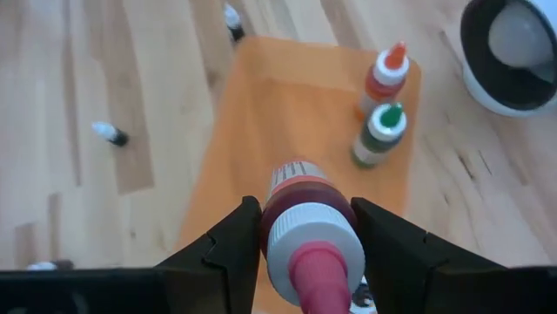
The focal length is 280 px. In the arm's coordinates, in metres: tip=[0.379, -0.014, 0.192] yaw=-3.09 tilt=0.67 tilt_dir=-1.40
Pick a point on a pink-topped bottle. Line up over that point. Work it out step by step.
Pink-topped bottle: at (306, 240)
Going straight down, the gripper lands at: (307, 208)
Offset right in the picture: about -0.001 m
Offset up in the picture: about -0.013 m
Picture right, in the arm's axes = (cos(yaw), sin(yaw)) = (cos(-3.09), sin(-3.09)) = (-0.999, -0.052)
Picture up, in the arm's axes = (-sin(yaw), cos(yaw)) = (0.052, -0.999)
Move = offset right * picture right + offset up * picture up = -0.001 * (-0.999, -0.052) + (-0.013) * (0.052, -0.999) = (0.000, 0.013) m
Goal = tip + move = (0.379, -0.014) + (0.000, 0.013) = (0.379, -0.001) m
Length of the move = sqrt(0.000^2 + 0.013^2) = 0.013 m
Lined up to begin with (within 0.02 m)? 0.013 < 0.02, so yes
